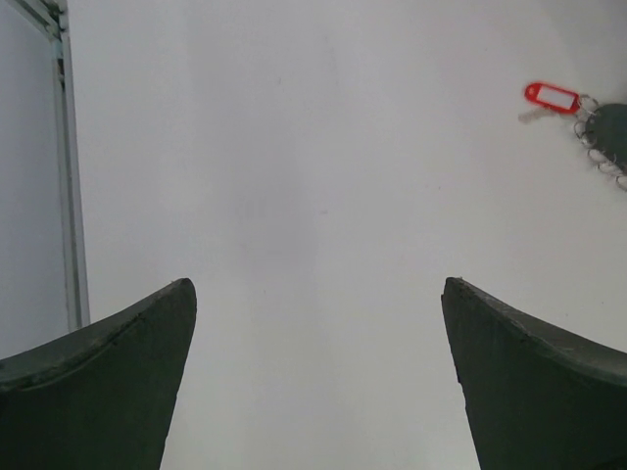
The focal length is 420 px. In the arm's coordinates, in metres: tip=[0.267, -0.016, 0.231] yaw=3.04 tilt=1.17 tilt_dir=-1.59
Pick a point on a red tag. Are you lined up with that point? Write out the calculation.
Red tag: at (545, 95)
Spot straight below the gripper: (372, 329)
Offset right in the picture ≈ 0.169 m
Offset up in the picture ≈ 0.207 m
Picture right, in the arm's axes = (cos(yaw), sin(yaw)) = (cos(3.04), sin(3.04)) = (-0.995, 0.101)
Picture up, in the arm's axes = (-sin(yaw), cos(yaw)) = (-0.101, -0.995)
Move = offset right × picture right + offset up × picture up = 0.169 × (-0.995, 0.101) + 0.207 × (-0.101, -0.995) = (-0.189, -0.189) m
Goal = tip + move = (0.267, -0.016) + (-0.189, -0.189) = (0.078, -0.205) m
Distance to move = √((-0.189)² + (-0.189)²) = 0.267 m
Lined up (within 0.02 m)? 0.267 ≥ 0.02, so no
